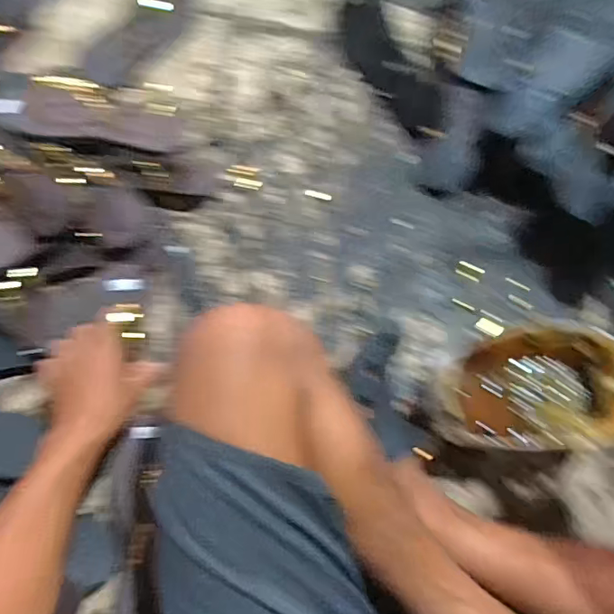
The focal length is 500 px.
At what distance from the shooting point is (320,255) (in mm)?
673

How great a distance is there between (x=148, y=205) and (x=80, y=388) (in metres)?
0.264

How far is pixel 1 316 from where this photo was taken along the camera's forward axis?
59.4cm

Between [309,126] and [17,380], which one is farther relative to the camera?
[309,126]

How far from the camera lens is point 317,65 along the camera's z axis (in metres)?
0.744

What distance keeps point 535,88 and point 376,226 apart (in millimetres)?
246

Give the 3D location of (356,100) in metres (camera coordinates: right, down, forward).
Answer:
(0.070, -0.295, 0.724)

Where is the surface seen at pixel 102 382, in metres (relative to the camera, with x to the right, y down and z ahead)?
(-0.203, 0.075, 0.501)

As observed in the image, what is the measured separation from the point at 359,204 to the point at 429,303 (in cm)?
16.3

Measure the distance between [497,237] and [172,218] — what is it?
0.429m

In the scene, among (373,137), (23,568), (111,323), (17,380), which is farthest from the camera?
(373,137)

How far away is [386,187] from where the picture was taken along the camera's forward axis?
0.683 meters

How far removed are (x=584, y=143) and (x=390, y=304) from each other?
0.292 m

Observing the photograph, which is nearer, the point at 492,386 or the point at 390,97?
the point at 492,386

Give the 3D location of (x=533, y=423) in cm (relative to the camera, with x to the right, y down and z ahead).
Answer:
(26.6, 13.7, 59.1)

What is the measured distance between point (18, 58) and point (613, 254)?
2.937ft

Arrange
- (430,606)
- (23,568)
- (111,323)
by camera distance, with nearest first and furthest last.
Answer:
(23,568), (430,606), (111,323)

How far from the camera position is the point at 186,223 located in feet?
2.187

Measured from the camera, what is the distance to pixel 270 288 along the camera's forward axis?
65.5 cm

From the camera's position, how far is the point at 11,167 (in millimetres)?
594

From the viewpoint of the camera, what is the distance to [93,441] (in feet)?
1.482

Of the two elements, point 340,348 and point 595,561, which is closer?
point 595,561

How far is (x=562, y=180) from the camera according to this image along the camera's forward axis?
60.3cm
